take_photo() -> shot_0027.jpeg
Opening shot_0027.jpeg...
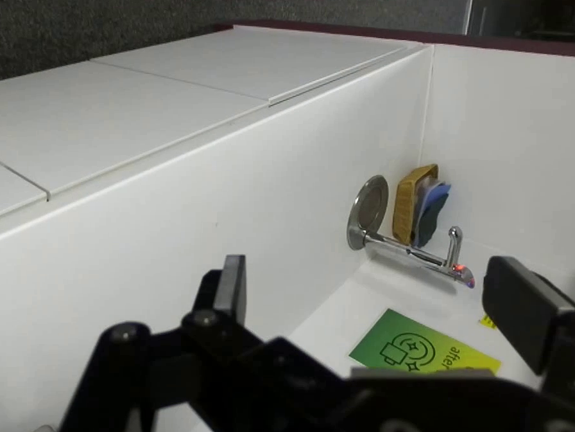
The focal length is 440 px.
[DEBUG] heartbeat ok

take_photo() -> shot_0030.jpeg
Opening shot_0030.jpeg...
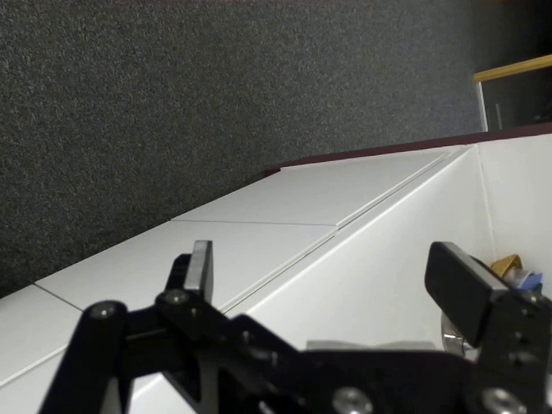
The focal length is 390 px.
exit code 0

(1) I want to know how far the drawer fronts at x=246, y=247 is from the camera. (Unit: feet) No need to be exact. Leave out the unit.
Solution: 3
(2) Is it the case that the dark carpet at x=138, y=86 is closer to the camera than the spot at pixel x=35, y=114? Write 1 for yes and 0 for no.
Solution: 0
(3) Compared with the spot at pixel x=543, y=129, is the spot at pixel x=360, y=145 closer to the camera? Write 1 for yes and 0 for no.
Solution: 0
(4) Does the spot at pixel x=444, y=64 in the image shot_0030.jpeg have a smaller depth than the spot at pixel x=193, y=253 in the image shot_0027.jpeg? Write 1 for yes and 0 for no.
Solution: 0
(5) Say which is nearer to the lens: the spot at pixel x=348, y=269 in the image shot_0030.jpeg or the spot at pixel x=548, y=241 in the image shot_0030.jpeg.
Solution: spot at pixel x=348, y=269 in the image shot_0030.jpeg
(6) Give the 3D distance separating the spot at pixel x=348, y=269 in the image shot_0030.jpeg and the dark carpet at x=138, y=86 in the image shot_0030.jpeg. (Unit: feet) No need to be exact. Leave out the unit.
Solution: 4
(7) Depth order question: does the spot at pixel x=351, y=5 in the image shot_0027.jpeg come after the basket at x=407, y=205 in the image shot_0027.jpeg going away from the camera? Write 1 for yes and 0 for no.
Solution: 1
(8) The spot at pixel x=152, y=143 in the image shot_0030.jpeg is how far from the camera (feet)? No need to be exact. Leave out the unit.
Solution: 5
